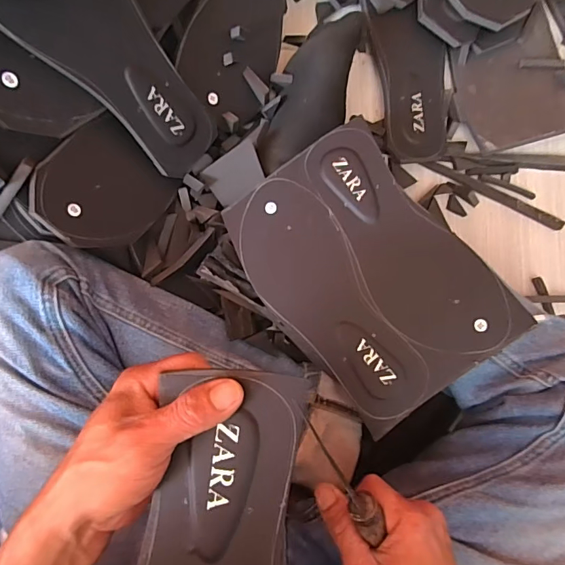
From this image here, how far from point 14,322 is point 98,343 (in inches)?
2.45

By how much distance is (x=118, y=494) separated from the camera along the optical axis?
0.22 metres

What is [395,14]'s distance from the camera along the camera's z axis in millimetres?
496

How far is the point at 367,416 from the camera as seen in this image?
0.39 m

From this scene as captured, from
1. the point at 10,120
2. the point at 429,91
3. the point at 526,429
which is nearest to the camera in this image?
the point at 10,120

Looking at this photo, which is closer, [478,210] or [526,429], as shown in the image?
[526,429]

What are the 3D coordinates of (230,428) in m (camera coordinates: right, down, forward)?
(-0.029, 0.081, 0.239)

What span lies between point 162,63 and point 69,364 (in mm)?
273

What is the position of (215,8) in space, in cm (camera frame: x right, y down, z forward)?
(-6.7, -27.1, 42.5)

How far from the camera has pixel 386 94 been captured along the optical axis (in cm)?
49.8

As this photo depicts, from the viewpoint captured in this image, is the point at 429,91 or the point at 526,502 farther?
the point at 429,91

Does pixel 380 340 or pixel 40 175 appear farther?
pixel 380 340

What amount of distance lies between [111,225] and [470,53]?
460 millimetres

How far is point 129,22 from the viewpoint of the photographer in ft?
1.18

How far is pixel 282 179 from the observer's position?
1.390ft

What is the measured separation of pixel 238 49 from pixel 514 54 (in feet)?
1.13

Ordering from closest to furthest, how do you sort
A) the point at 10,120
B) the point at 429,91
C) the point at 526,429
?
1. the point at 10,120
2. the point at 526,429
3. the point at 429,91

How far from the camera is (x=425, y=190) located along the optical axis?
514 mm

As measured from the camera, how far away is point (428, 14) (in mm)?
492

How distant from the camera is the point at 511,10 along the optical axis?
1.622ft

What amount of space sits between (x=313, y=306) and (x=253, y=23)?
30.4cm

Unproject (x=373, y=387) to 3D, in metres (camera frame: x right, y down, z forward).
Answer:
(0.083, 0.095, 0.394)

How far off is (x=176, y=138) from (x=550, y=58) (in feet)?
1.56
